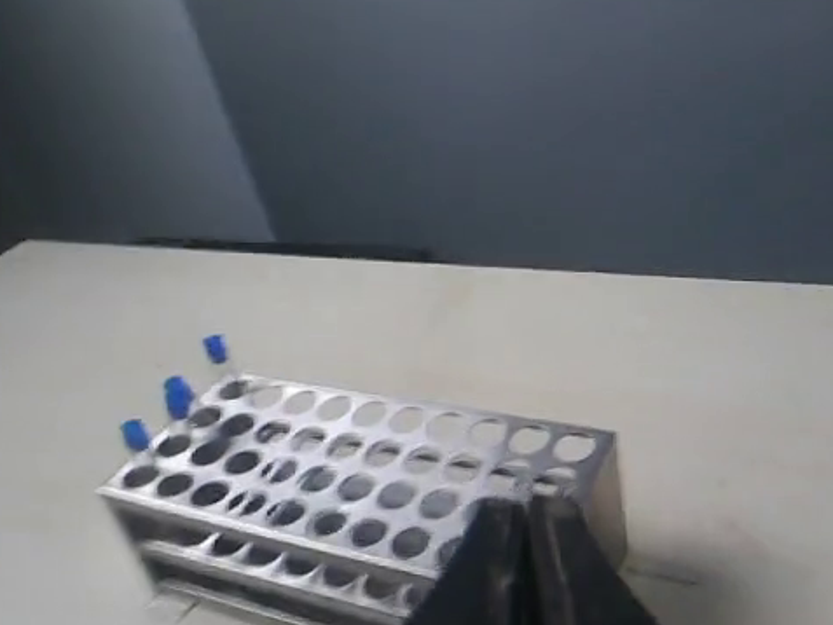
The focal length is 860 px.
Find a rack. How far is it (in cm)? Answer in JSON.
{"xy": [306, 479], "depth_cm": 46.1}
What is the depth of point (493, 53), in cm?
102.4
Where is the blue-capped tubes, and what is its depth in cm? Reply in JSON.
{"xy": [180, 398], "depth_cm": 50.5}
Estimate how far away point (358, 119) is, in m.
1.16
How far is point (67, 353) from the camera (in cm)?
77.3
